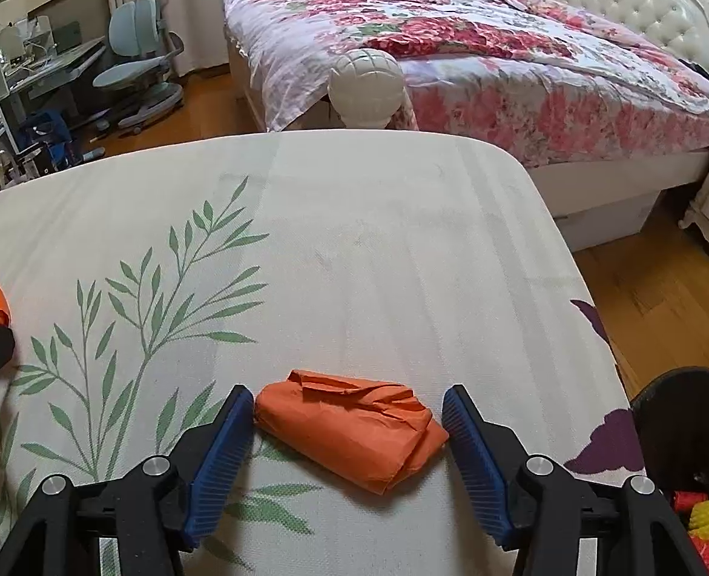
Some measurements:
The range from the camera to the surface at [118, 397] is 4.7 inches.
Along the camera's viewing axis, the surface at [73, 432] is 4.3 inches out.
Measured in 3D, the distance from the surface at [73, 432] to the surface at [379, 219] is 6.8 inches.
Along the camera's viewing axis, the surface at [522, 350] is 5.5 inches out.
A straight line from the surface at [522, 350] to the surface at [118, 397] would be 6.4 inches long.
As for the surface at [358, 94] and the surface at [666, 360], the farther away is the surface at [666, 360].
